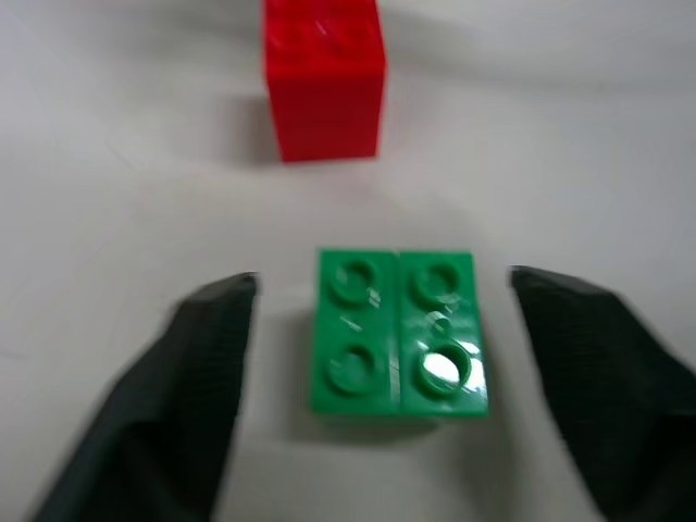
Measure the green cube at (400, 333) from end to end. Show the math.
Real span ≈ 3.4 cm
Edge pixels: (315, 333), (480, 333)
Span in the image = 480 - 315 = 165 px
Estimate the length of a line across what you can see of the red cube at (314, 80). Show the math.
Real span ≈ 3.0 cm
Edge pixels: (266, 80), (384, 80)
Span in the image = 384 - 266 = 118 px
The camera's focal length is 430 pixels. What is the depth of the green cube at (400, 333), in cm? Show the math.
Distance from the camera = focal length * real span / span in the image = 430 * 3.4 / 165 = 8.9 cm
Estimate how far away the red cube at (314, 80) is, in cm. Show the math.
Distance from the camera = focal length * real span / span in the image = 430 * 3.0 / 118 = 10.9 cm
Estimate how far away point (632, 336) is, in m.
0.070
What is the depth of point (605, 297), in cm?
8.1
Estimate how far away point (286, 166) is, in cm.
13.9
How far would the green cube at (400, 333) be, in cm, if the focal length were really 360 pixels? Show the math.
Distance from the camera = focal length * real span / span in the image = 360 * 3.4 / 165 = 7.4 cm
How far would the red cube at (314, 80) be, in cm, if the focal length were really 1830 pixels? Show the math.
Distance from the camera = focal length * real span / span in the image = 1830 * 3.0 / 118 = 46.5 cm
